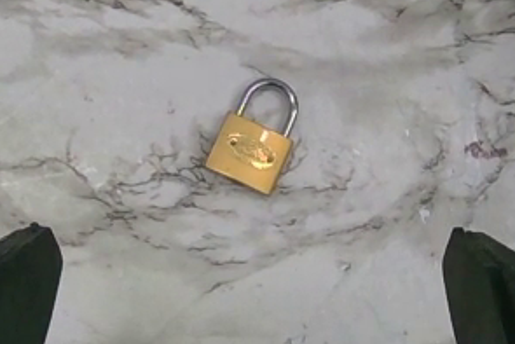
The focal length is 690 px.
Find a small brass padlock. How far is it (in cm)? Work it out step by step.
Pixel: (250, 152)
Opposite edges: (238, 180), (282, 81)
Size in pixels = √((282 − 238)² + (180 − 81)²) = 108 px
Physical size ≈ 5.8 cm
Depth = focal length × physical size / size in pixels = 690 × 5.8 / 108 = 37.1 cm
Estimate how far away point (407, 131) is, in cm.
37.1
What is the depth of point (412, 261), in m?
0.363
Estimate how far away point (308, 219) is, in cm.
35.6
